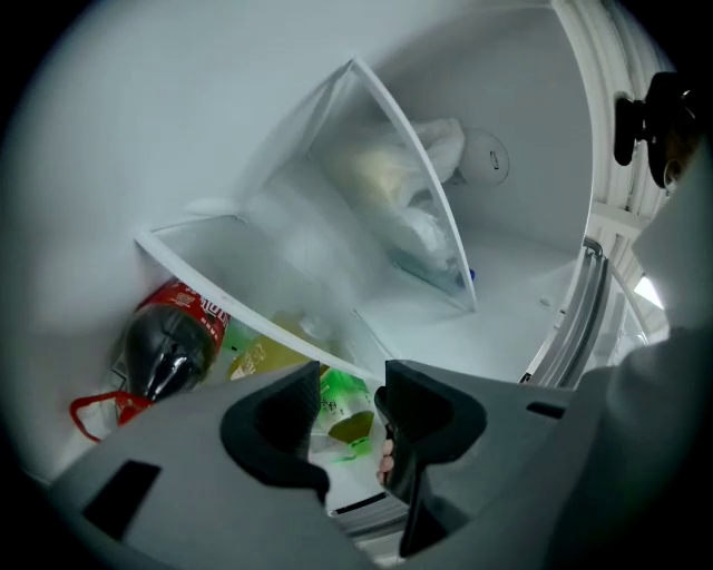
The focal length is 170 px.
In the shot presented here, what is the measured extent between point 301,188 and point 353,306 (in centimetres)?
35.8

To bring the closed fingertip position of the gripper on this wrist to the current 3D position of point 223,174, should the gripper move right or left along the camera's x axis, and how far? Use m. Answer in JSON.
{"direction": "left", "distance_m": 0.132}

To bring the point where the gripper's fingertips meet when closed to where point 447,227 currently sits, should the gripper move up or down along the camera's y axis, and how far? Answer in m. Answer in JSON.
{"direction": "up", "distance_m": 0.122}

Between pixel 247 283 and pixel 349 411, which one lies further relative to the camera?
pixel 247 283

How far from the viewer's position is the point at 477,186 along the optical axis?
0.294m

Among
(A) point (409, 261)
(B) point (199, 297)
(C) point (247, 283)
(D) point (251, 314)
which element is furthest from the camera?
(A) point (409, 261)

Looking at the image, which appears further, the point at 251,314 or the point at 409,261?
the point at 409,261

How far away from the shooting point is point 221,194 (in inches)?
5.73

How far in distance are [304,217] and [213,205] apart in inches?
9.17

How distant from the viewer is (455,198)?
1.230ft

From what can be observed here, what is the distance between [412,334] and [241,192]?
41.9 cm

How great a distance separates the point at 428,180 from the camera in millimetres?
149

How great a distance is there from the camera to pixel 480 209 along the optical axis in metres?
0.337

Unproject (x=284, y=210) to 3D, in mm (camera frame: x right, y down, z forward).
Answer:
(-161, -161, 341)

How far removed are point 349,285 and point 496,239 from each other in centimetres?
41.4

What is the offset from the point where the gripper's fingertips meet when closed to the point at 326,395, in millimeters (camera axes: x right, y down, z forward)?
(-64, 155, 165)

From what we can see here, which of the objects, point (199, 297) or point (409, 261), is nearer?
point (199, 297)

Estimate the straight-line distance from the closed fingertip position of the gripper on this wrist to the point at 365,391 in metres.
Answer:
0.238

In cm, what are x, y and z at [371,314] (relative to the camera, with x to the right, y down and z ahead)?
(4.0, 8.9, 46.9)

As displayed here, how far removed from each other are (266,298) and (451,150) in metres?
0.460

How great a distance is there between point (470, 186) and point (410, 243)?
208 millimetres

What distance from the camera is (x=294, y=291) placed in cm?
41.0

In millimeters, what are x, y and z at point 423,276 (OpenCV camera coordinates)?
(168, -17, 408)

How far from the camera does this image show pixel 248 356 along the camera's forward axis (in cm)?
20.0

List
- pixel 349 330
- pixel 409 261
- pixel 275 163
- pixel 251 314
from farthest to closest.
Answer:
pixel 349 330, pixel 409 261, pixel 275 163, pixel 251 314

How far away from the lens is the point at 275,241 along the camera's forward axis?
14.00 inches

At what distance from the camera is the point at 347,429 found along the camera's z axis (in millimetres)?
232
